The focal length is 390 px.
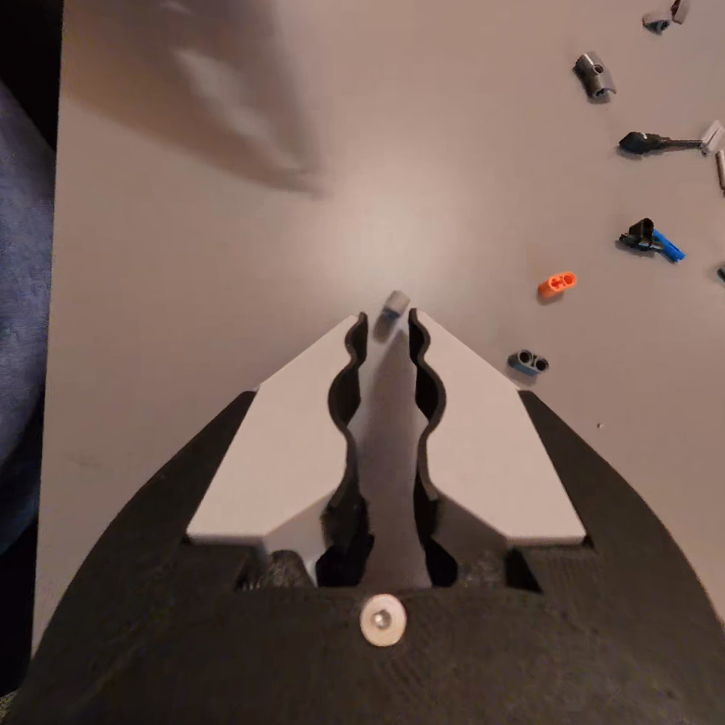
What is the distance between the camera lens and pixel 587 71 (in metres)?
0.204

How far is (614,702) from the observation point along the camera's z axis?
0.139 ft

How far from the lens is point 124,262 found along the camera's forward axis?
0.147 metres

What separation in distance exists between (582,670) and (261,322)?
0.135m

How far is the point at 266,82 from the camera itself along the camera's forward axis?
0.172 meters

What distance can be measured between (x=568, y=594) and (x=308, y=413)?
5.8 cm

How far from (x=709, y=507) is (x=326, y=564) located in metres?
0.172

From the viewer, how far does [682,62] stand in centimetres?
22.7

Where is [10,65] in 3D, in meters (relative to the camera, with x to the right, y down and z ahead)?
(-0.203, -0.173, 0.234)

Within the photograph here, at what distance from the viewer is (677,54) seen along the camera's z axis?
0.747ft

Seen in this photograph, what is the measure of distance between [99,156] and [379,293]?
0.119 m

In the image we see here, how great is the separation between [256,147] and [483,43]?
0.141 metres

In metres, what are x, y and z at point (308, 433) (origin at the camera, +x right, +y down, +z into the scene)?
(-0.011, 0.015, 0.083)

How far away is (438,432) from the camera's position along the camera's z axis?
0.082 metres

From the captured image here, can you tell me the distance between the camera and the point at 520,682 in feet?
0.145

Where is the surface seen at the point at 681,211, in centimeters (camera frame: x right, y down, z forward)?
(17.7, -8.4, 20.1)

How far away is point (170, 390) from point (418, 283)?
0.343 ft

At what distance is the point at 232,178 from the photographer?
16.1cm
